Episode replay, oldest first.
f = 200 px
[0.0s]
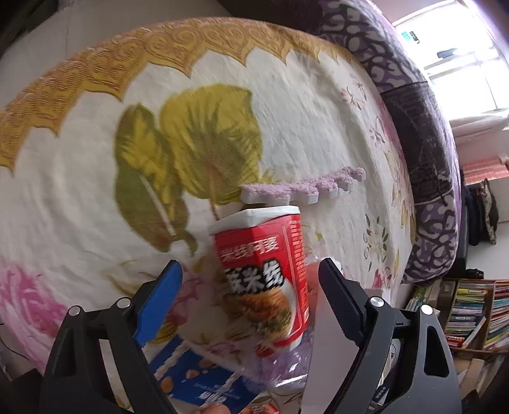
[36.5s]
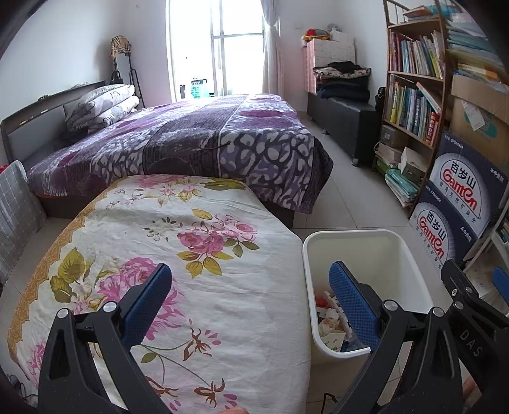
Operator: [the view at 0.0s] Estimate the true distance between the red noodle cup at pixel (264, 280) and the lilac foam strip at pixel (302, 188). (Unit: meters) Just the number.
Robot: 0.090
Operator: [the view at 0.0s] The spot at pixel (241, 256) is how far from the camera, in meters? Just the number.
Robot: 0.110
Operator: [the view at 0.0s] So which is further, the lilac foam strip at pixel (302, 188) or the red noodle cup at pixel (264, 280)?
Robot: lilac foam strip
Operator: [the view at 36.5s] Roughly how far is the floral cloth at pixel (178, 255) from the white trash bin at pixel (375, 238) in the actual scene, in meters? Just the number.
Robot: 0.376
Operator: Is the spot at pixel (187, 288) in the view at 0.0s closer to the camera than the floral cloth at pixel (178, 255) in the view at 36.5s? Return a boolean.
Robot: true
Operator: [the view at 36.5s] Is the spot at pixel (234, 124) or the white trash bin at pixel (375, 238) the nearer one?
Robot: white trash bin at pixel (375, 238)
